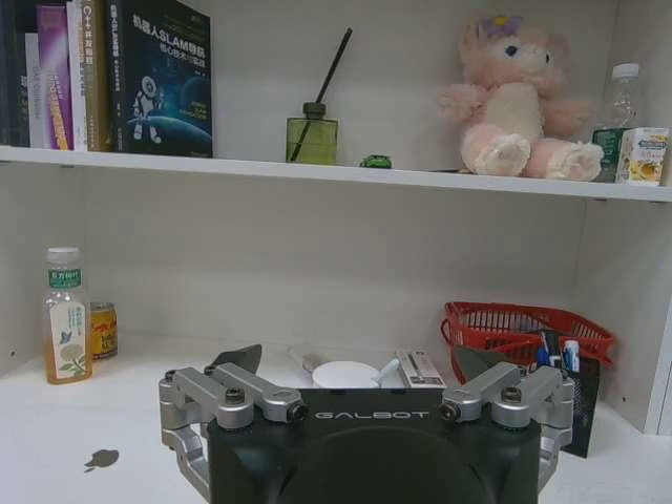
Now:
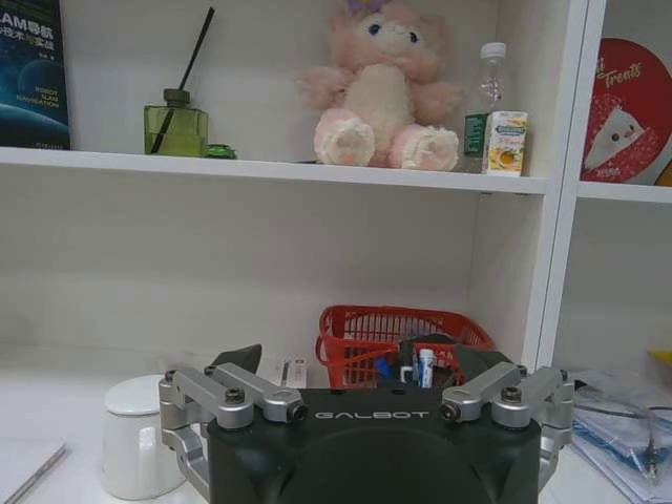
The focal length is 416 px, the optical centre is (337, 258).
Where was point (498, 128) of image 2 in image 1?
[640, 143]
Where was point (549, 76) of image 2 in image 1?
out of view
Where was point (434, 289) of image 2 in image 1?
[541, 288]
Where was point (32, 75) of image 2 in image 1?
[190, 90]
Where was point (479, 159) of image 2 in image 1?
[610, 169]
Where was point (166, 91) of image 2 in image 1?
[305, 105]
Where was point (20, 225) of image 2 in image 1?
[159, 226]
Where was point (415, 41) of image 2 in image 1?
[547, 61]
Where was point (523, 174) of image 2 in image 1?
[662, 184]
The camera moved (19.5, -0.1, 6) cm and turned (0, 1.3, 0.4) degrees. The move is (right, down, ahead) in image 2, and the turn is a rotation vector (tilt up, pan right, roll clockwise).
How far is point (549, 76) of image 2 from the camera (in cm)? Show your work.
Same point in image 1: out of view, so can't triangulate
Depth ≈ 46.3 cm
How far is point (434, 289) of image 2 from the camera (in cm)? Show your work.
Same point in image 1: (541, 288)
Lens distortion: small
Without the rotation = (541, 288) rotated by (0, -1.3, -0.4) degrees = (530, 286)
Parallax in x = 530 − 434 = 96 px
Pixels from centre = 530 − 337 = 193 px
Depth = (focal length × move right − pixels from centre × move ahead) / parallax = (416 × 19.5 − 193 × 6) / 96 = (8112 − 1158) / 96 = 6954 / 96 = 72.4 cm
